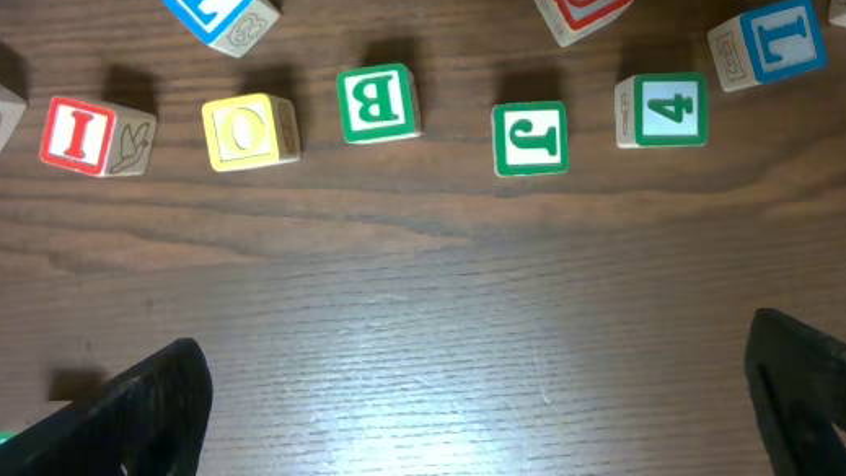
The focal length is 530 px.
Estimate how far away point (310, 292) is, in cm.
25.6
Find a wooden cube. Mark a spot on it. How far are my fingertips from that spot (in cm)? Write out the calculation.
Where the fingertips would meet: pixel (460, 374), depth ≈ 9.5 cm
Wooden cube: pixel (98, 134), depth ≈ 22.5 cm
Forward = object depth - fingertip depth = 22.5 - 9.5 = 13.0 cm
Right of the fingertips ≈ -15.5 cm
Down from the fingertips ≈ -5.4 cm
Straight-line distance = √(forward² + right² + down²) = √(13.0² + (-15.5)² + (-5.4)²) = 20.9 cm
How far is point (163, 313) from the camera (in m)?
0.259
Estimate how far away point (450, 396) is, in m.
0.257
